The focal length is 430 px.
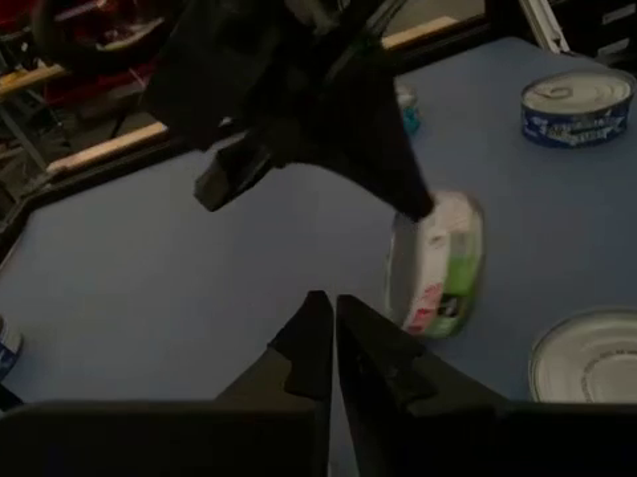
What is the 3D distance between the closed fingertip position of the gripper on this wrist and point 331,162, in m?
0.12

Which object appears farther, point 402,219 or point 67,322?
point 67,322

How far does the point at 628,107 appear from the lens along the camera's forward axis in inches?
14.39

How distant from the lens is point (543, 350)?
21.5cm

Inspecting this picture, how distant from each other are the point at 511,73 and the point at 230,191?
0.43 m

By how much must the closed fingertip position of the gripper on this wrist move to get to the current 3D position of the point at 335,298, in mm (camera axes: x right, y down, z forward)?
(7, 25, 210)

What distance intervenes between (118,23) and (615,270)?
3.08 metres

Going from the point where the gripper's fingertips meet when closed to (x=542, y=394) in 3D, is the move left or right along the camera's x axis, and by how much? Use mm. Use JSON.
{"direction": "right", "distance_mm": 96}

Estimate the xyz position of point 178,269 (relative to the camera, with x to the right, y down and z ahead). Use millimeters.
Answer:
(-133, 30, 402)

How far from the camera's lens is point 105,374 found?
32.2 cm

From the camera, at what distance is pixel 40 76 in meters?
2.45

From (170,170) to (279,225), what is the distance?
251 mm

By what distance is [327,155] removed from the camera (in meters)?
0.21

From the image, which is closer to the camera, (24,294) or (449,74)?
(24,294)

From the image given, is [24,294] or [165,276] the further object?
[24,294]

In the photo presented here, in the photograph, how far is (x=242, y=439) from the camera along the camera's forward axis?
3.5cm

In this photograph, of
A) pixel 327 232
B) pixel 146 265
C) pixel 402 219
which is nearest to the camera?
pixel 402 219

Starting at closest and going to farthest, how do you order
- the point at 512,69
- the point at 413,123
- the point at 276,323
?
the point at 276,323, the point at 413,123, the point at 512,69

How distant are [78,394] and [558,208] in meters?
0.39

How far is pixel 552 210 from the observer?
33.0 centimetres

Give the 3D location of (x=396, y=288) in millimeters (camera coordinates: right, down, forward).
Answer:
(45, 29, 252)

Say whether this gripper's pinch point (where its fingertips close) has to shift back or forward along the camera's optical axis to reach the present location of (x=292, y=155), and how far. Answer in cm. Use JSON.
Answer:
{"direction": "forward", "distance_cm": 10.1}

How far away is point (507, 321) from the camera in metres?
0.27

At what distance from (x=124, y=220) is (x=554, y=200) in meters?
0.45

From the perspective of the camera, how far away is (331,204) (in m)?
0.41

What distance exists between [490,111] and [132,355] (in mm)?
422

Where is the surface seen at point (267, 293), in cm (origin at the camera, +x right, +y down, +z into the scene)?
(-4.1, 4.4, 34.3)
